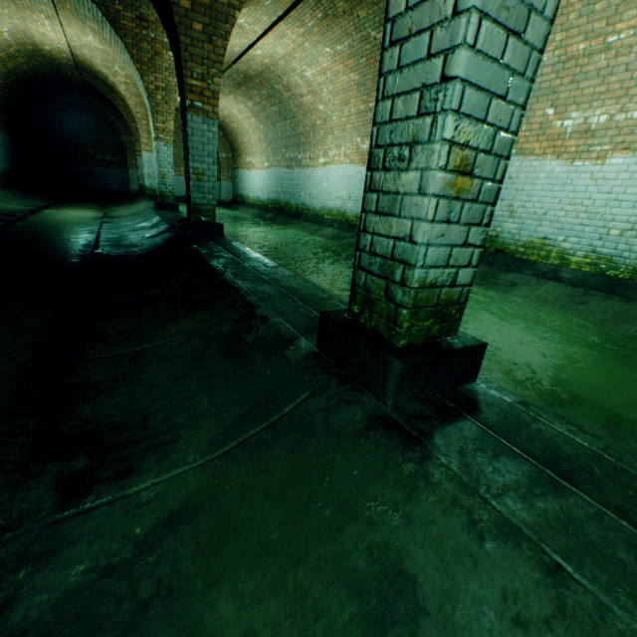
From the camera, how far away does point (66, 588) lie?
3.12ft

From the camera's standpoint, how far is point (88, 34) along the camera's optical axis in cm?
837

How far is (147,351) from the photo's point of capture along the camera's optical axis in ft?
7.34

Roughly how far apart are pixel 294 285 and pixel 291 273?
1.68ft

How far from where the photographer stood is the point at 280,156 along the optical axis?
1333 centimetres

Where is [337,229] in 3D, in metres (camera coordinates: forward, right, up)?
(9.98, 0.61, 2.79)

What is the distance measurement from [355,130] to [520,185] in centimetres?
515

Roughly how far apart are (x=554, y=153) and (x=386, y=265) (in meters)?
5.51

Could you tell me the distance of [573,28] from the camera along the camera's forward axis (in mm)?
4406

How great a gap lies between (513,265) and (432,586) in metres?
6.00

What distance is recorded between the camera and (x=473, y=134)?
1204 millimetres

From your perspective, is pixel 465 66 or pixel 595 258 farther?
pixel 595 258

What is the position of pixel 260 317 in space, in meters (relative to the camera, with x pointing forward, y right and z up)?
(2.29, -0.42, 0.01)

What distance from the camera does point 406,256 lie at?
1350 millimetres

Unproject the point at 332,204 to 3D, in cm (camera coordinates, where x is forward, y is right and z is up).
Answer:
(1045, 47, 374)

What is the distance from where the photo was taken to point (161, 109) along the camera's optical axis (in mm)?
8531

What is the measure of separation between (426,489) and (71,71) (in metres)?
17.5

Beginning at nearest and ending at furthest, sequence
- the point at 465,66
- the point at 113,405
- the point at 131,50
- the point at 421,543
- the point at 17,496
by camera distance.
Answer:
the point at 421,543
the point at 465,66
the point at 17,496
the point at 113,405
the point at 131,50

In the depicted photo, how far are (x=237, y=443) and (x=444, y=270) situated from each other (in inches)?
47.4

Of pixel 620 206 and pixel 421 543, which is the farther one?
pixel 620 206

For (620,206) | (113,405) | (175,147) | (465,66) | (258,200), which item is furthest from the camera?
(175,147)

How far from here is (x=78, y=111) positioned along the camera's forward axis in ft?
49.5

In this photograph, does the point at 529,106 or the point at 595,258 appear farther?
the point at 529,106
